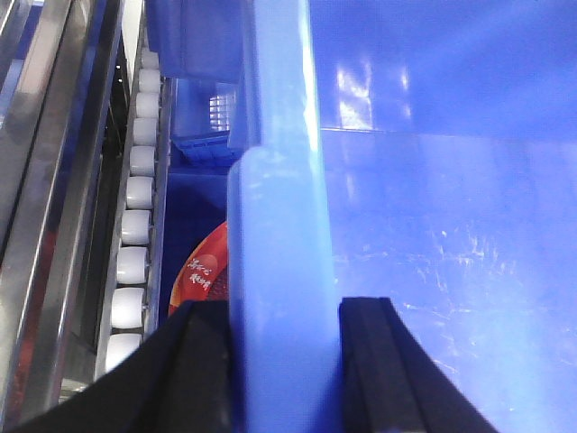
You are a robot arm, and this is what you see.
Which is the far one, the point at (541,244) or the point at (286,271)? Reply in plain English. As for the point at (541,244) and the point at (286,271), the farther away is the point at (541,244).
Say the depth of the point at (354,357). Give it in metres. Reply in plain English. Looking through the camera, the point at (354,357) is about 0.081 m away.
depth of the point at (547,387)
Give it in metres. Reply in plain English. Along the camera's viewing axis, the point at (547,387) is 0.277 m out.
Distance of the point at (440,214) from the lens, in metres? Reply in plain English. The depth at the point at (440,214) is 0.306 m.
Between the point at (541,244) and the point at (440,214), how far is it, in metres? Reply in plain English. In the real scene, the point at (440,214) and the point at (541,244) are separated by 0.076 m, point to point.
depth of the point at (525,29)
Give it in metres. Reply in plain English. From the viewpoint of this photo, the point at (525,29) is 0.247 m away.
